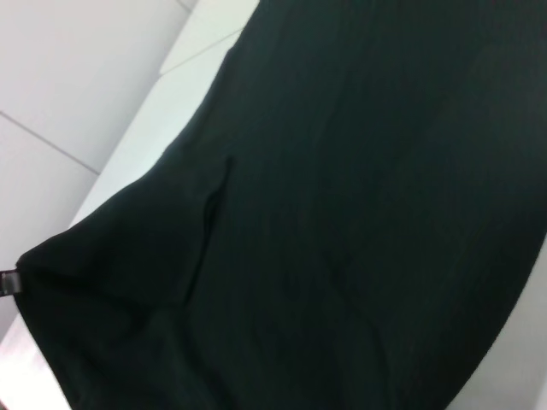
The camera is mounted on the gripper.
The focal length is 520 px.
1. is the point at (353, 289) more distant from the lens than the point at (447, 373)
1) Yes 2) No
1
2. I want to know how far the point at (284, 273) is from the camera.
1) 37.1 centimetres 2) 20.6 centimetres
1
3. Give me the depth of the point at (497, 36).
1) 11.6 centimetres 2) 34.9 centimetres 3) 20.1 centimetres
2
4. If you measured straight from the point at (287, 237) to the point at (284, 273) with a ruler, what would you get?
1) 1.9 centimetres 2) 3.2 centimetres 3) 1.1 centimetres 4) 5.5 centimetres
2
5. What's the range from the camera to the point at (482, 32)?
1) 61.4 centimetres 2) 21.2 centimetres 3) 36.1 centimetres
3
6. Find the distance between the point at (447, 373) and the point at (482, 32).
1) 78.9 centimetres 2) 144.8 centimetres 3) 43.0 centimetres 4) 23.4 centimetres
4
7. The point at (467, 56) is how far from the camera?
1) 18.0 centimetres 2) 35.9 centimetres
2
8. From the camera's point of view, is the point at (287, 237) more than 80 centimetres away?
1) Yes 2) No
2
